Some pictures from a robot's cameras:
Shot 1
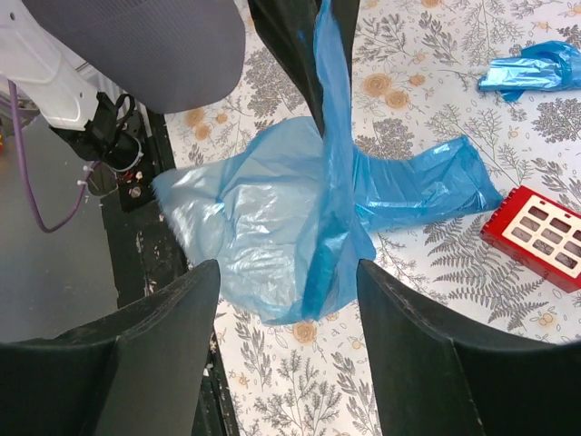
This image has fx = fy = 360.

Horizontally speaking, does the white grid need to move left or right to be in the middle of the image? left
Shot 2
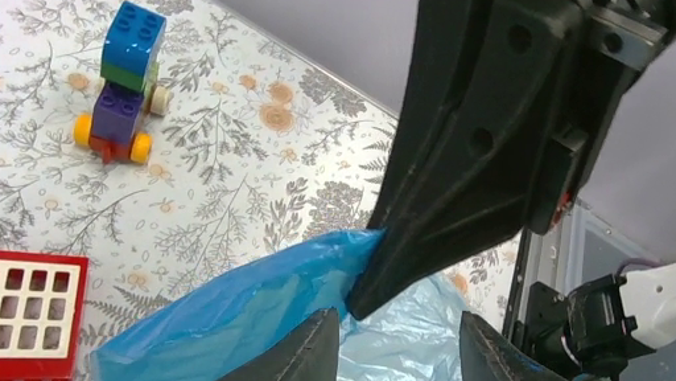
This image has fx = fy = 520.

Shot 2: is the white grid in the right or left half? left
